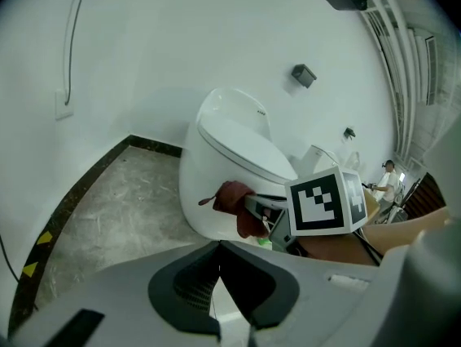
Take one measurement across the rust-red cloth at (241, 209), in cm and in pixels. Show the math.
Real size ≈ 12.6 cm
Edges: (217, 191), (265, 227)
Apparent size = √((265 − 217)² + (227 − 191)²) = 60 px
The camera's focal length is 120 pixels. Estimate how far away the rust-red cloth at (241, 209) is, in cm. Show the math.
Depth = focal length × real size ÷ apparent size = 120 × 12.6 ÷ 60 = 25.2 cm
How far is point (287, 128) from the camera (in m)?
1.028
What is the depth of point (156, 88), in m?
0.693
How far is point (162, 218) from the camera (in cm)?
51.8
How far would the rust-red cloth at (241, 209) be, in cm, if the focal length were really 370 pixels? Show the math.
Depth = focal length × real size ÷ apparent size = 370 × 12.6 ÷ 60 = 77.7 cm
